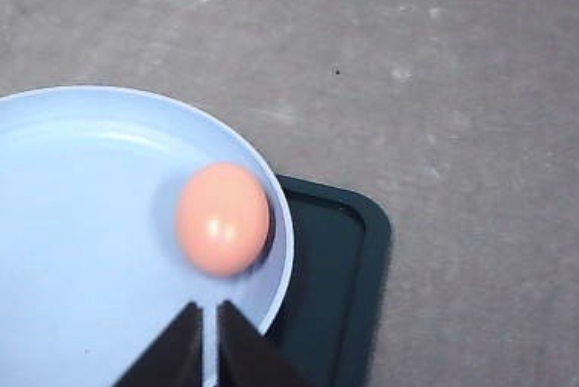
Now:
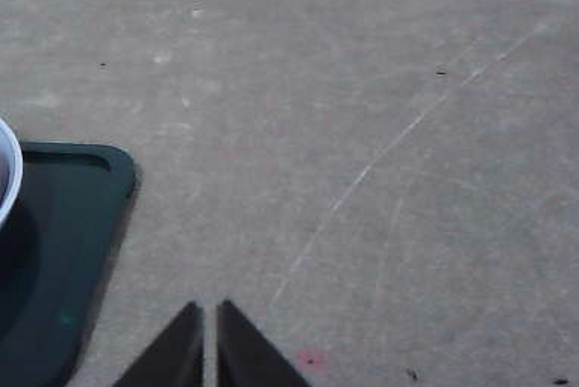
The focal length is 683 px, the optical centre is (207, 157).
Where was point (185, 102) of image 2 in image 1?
[431, 139]
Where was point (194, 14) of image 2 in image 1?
[433, 13]
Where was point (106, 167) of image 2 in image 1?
[361, 224]
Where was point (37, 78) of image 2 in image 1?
[272, 82]
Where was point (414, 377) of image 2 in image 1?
out of view
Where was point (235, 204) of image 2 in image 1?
[498, 291]
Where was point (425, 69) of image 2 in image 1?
out of view
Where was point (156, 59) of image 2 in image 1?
[396, 74]
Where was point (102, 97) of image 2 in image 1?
[342, 119]
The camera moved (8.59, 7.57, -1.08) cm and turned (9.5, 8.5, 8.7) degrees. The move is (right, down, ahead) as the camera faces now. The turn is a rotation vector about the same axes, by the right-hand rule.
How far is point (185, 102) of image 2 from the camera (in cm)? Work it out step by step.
In image 1: (431, 139)
Lens distortion: small
With the camera's turn undone = (431, 139) rotated by (-9.5, -8.5, -8.7) degrees = (328, 226)
Disparity in x = 328 − 185 = 143 px
Pixels from centre = 328 − 207 = 121 px
Depth = (focal length × move right − pixels from centre × move ahead) / disparity = (683 × 8.59 − 121 × (-1.08)) / 143 = (5866.97 − (-130.68)) / 143 = 5997.65 / 143 = 41.9 cm
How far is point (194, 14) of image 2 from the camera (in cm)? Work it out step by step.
In image 1: (433, 13)
Lens distortion: small
With the camera's turn undone = (433, 13) rotated by (-9.5, -8.5, -8.7) degrees = (307, 108)
Disparity in x = 307 − 194 = 113 px
Pixels from centre = 307 − 207 = 100 px
Depth = (focal length × move right − pixels from centre × move ahead) / disparity = (683 × 8.59 − 100 × (-1.08)) / 113 = (5866.97 − (-108)) / 113 = 5974.97 / 113 = 52.9 cm
